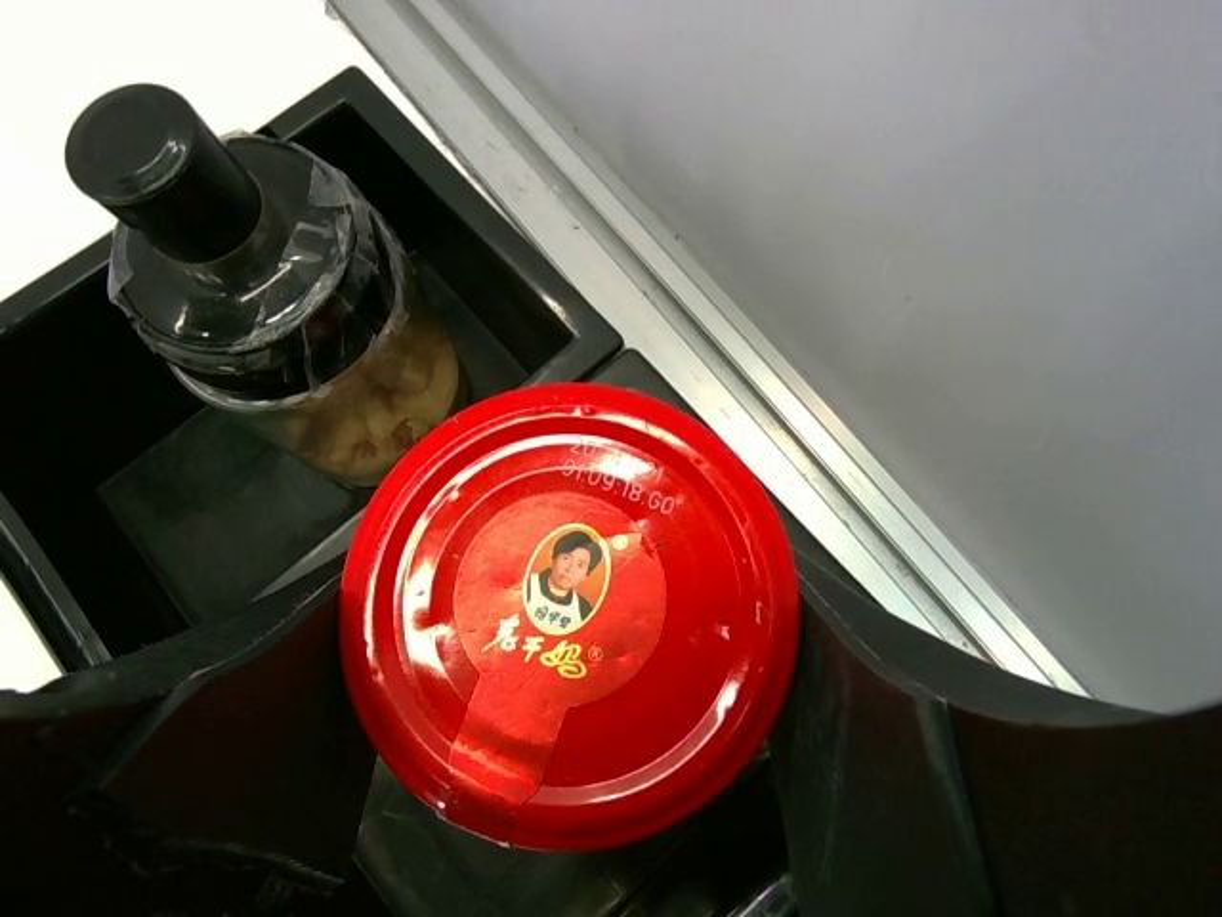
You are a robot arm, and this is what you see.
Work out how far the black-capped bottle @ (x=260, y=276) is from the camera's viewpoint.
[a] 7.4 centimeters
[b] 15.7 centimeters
b
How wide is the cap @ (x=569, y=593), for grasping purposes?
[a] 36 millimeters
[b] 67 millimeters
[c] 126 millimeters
b
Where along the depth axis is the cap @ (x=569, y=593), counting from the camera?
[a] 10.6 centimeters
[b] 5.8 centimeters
a
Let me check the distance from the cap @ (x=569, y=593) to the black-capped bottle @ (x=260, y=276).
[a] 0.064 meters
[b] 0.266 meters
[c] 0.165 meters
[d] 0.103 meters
d
